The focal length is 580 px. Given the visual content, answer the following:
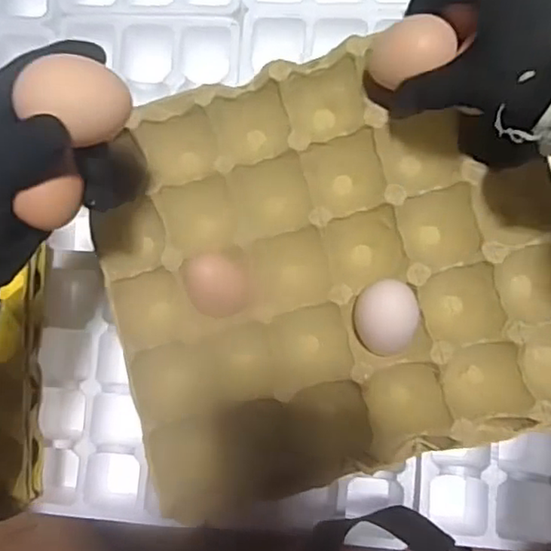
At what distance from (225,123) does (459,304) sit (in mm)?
200

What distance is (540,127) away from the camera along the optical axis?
0.305 m

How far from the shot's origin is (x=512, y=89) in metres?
0.313

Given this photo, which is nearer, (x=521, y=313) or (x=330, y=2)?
(x=521, y=313)

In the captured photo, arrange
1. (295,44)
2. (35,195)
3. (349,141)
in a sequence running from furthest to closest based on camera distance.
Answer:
(295,44), (349,141), (35,195)

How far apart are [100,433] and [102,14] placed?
0.410m

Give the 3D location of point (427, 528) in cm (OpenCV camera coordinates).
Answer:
(13.5, 22.6, 51.1)

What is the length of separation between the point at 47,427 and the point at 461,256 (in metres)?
0.436

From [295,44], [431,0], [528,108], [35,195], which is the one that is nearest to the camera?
[35,195]

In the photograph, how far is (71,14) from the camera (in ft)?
1.951

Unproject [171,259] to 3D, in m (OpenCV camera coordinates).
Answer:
(-0.068, -0.010, 0.377)

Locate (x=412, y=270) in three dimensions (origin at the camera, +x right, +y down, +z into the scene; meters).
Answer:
(0.085, -0.002, 0.374)

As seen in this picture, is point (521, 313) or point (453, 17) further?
point (521, 313)

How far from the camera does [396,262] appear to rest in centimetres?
40.9

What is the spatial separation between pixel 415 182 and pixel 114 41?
1.136 ft

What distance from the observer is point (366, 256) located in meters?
0.417

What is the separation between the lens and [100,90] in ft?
0.857

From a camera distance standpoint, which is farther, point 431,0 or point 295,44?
point 295,44

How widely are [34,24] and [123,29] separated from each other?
9.1cm

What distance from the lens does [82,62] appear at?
0.851ft

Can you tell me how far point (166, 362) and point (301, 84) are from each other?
205mm

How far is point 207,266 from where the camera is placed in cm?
36.9

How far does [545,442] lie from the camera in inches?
22.11
